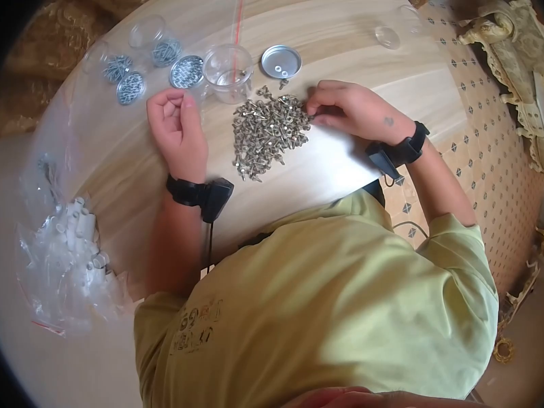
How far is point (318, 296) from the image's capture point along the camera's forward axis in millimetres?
174

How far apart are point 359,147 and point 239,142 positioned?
0.669 ft

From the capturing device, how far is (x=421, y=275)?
157mm

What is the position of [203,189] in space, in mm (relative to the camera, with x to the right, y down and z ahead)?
(-102, -22, 302)

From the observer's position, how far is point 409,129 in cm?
23.3

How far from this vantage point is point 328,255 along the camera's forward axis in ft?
0.68

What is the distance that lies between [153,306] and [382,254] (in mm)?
342

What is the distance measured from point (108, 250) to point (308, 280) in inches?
17.18

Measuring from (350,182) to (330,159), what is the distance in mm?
56

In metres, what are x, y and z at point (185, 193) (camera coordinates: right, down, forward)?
(-0.126, -0.015, 0.288)

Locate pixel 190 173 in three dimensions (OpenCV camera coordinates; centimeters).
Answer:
(-11.5, -4.2, 27.7)

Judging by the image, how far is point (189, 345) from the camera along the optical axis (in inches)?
6.88

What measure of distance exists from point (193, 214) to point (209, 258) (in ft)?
0.29

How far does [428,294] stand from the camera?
13.9 centimetres

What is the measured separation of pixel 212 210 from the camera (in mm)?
319

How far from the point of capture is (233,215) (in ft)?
1.16

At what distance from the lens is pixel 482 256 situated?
17.7 centimetres

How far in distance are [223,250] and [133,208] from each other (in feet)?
0.65
